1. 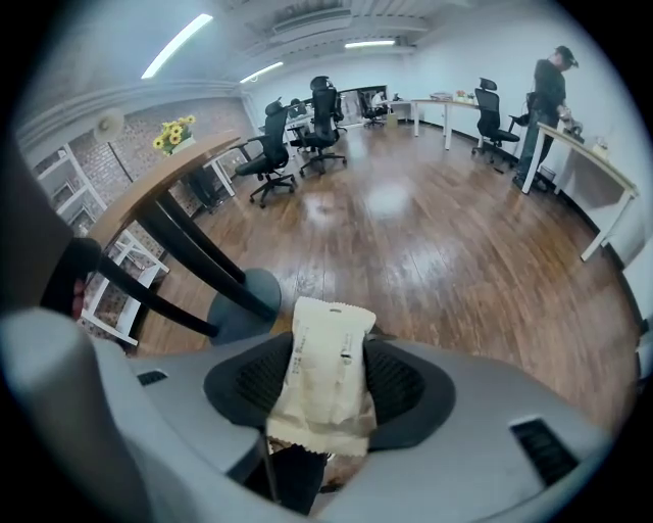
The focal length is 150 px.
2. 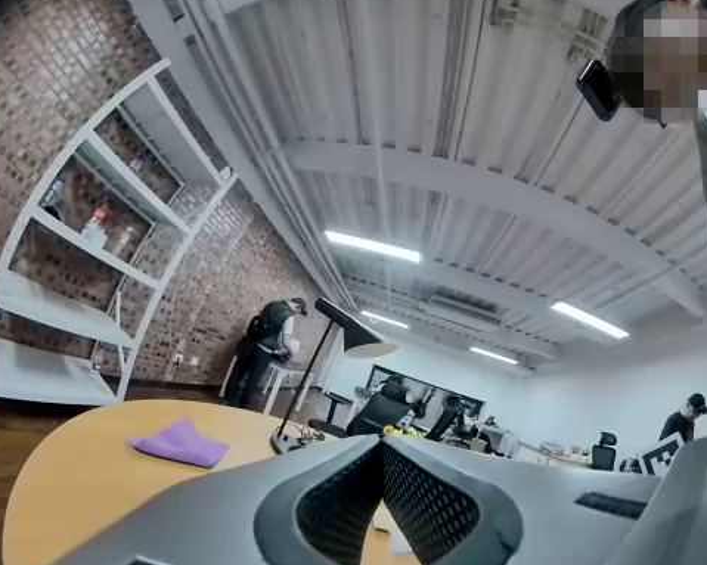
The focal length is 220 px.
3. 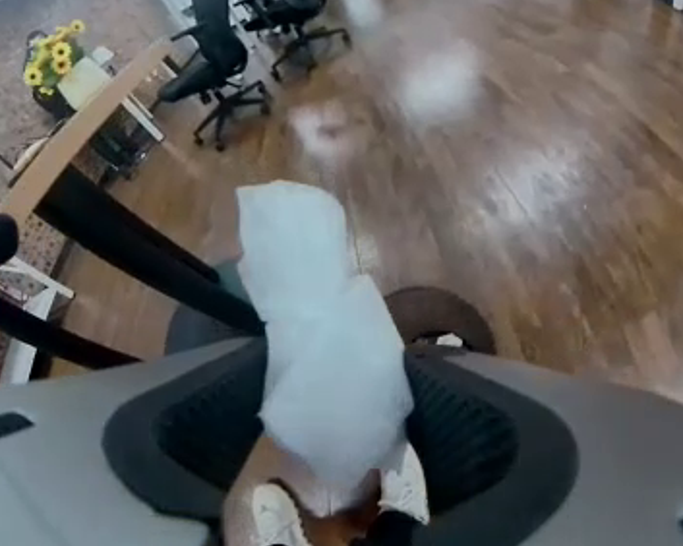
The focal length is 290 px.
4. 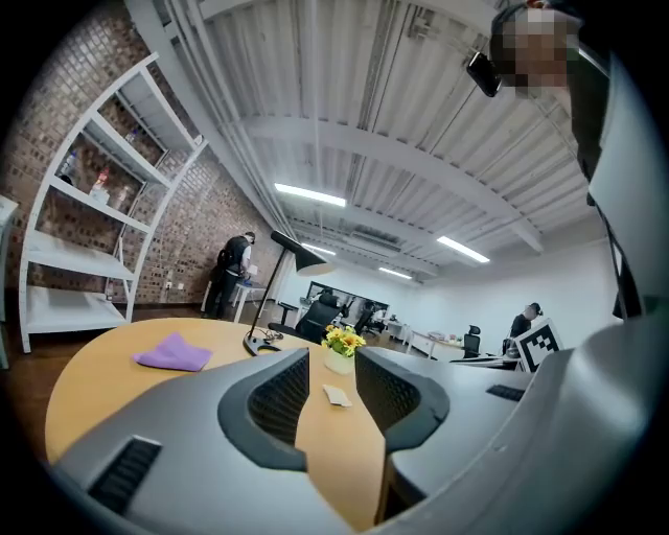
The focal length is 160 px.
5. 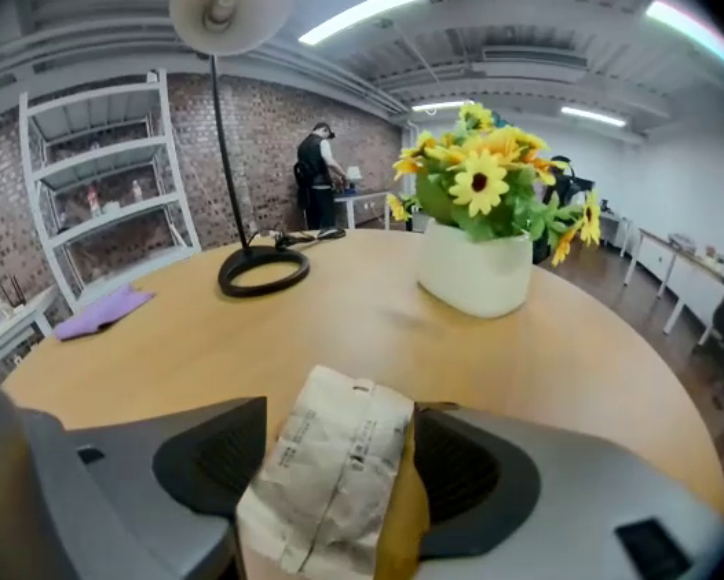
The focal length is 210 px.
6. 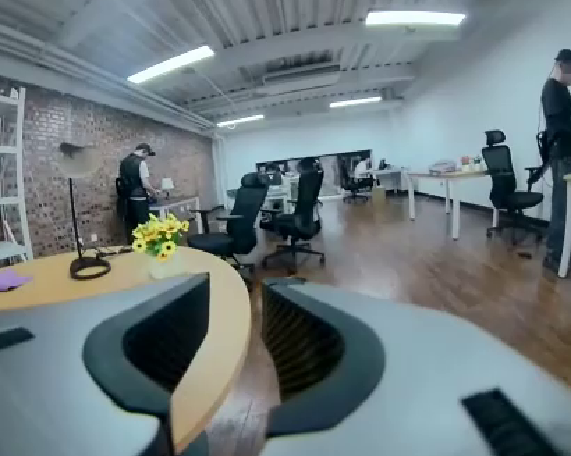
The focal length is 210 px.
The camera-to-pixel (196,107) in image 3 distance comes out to 2.37 meters.
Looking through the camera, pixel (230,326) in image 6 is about 0.39 meters away.
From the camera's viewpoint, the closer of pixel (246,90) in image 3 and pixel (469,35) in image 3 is pixel (469,35) in image 3.
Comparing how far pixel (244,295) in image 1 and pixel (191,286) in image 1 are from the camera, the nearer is pixel (244,295) in image 1.
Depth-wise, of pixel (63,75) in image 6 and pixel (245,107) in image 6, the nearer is pixel (63,75) in image 6.
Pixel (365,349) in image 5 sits 0.16 meters from the camera.
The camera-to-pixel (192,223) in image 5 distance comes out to 1.18 meters.
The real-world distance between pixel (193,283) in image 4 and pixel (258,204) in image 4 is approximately 2.16 meters.
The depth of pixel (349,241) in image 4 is 4.33 meters.
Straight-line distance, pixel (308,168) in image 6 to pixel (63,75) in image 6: 3.27 meters.
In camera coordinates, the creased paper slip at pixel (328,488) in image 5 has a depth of 0.07 meters.
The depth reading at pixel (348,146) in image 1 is 2.53 meters.
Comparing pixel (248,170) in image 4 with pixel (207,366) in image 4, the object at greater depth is pixel (248,170) in image 4.
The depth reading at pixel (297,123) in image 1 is 1.81 meters.
